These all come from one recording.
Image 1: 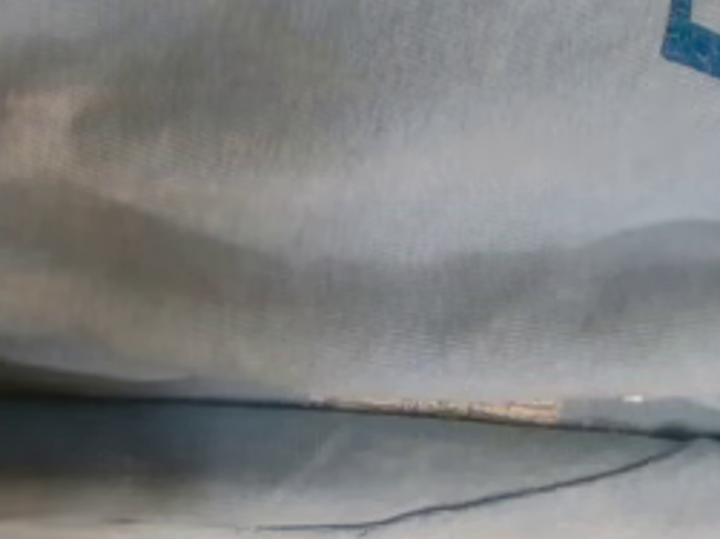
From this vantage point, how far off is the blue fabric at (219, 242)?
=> 0.139 metres.
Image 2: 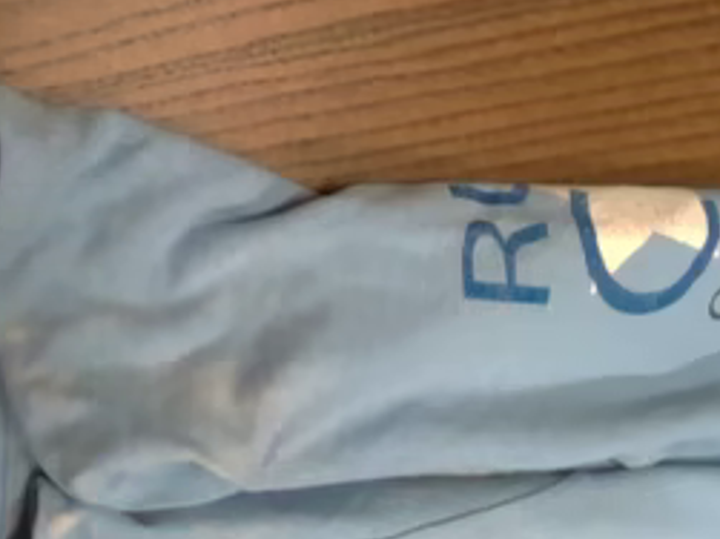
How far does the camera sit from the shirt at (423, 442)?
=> 0.322 metres.
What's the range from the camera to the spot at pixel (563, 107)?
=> 0.331 metres.
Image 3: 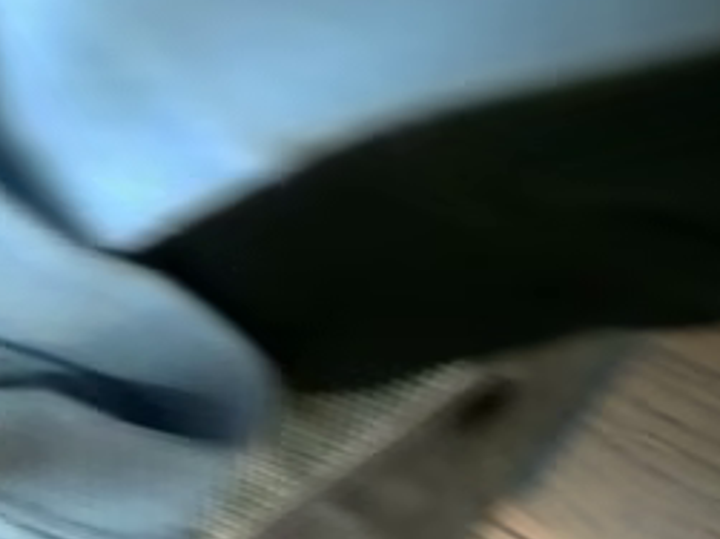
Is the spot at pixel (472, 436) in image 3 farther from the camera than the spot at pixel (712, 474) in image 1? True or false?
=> False.
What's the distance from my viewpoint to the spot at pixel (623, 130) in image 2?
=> 0.342 metres.
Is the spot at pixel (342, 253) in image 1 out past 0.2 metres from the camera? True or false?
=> False.
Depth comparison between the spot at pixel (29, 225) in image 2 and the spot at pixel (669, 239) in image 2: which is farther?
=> The spot at pixel (669, 239) in image 2.
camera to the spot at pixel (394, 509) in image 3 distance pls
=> 0.145 metres.
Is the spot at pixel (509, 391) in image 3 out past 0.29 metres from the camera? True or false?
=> False.
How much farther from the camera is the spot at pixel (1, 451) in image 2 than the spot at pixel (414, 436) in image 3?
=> 0.135 metres.
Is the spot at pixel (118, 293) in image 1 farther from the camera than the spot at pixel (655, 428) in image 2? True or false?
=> False.
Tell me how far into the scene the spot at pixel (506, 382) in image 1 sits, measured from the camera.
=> 0.161 metres.
